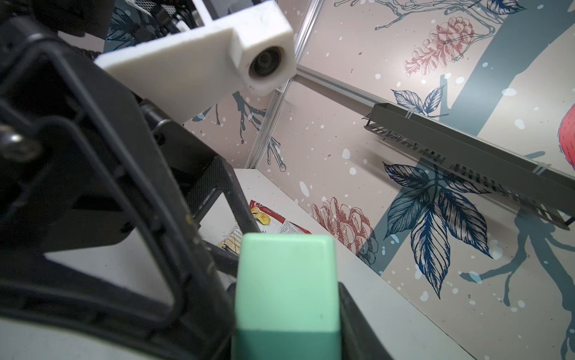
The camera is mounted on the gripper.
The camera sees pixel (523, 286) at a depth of 47.2 centimeters.
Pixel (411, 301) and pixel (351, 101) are 61.0 centimeters apart.
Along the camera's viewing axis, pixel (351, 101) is 70.0 centimeters out.
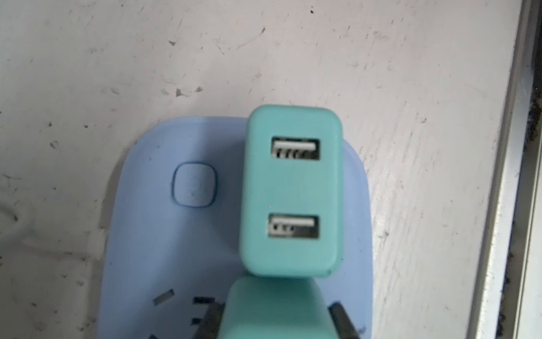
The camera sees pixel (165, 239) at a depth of 12.6 centimeters.
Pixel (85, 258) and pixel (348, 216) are 11.4 centimeters apart.
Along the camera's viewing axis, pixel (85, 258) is 15.2 centimeters out.
